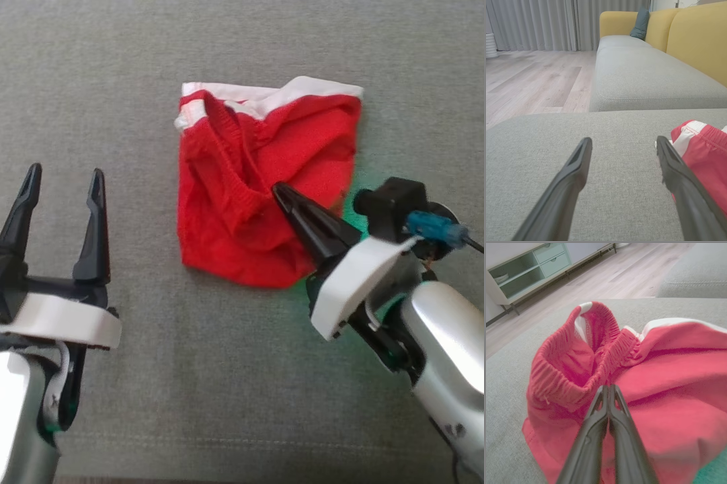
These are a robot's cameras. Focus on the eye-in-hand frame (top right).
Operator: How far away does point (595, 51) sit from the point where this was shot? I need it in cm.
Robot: 341.4 cm
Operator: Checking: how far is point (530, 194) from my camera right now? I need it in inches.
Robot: 8.2 in
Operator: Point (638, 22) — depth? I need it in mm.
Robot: 2172 mm
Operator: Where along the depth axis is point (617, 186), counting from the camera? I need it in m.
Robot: 0.205 m
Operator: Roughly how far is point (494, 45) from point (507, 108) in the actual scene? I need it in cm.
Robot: 224.0 cm
